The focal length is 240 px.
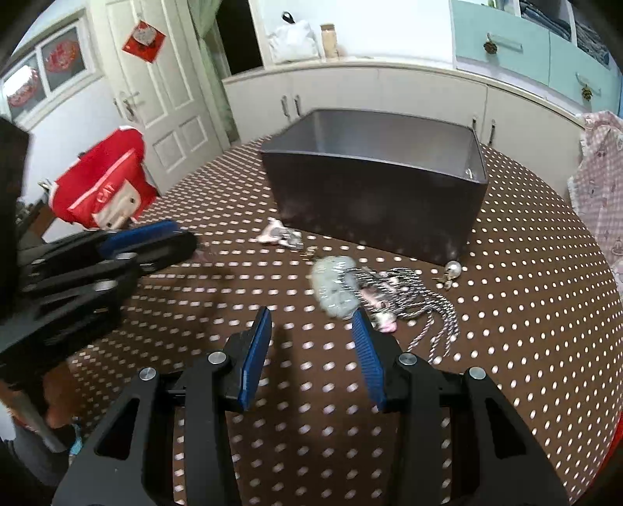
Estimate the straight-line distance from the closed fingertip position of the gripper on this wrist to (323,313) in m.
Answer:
0.012

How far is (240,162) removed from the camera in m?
0.291

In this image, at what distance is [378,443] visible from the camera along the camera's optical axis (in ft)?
0.281

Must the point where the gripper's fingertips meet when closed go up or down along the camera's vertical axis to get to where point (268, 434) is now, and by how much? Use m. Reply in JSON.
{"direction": "down", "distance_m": 0.054}

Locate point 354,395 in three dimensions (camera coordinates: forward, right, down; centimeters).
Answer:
(10.5, 2.2, 7.0)

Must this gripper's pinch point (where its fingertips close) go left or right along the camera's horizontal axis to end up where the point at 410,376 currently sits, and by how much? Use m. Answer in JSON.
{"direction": "right", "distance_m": 0.031}

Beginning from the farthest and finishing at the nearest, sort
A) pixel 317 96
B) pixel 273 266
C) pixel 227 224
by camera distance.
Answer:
pixel 317 96
pixel 227 224
pixel 273 266

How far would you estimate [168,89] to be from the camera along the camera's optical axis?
4.205 feet

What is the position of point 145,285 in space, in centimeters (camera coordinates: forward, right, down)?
(17.5, -14.5, 2.7)

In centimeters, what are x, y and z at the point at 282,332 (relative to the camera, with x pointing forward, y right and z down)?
(13.5, -1.6, 4.5)

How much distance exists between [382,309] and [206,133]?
2246mm

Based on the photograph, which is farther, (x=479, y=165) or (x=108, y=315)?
(x=479, y=165)

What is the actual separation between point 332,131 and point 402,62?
682 millimetres

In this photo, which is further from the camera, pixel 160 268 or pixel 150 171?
pixel 150 171

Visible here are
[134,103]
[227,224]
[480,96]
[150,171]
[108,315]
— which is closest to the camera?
[108,315]

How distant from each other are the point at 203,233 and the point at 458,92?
2.683 ft

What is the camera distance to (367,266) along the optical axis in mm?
155

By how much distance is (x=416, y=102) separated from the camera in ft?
2.081

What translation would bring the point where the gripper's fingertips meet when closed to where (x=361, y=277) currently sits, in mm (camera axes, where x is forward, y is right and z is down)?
(15, 30, -23)

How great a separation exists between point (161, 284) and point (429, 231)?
0.666 feet

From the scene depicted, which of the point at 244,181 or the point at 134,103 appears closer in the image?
the point at 244,181

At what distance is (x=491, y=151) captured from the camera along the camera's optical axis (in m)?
0.237

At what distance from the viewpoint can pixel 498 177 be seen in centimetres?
19.9

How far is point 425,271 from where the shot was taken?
0.145 metres

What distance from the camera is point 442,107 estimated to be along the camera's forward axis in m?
0.596

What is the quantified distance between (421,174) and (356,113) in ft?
0.361

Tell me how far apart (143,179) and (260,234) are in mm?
874
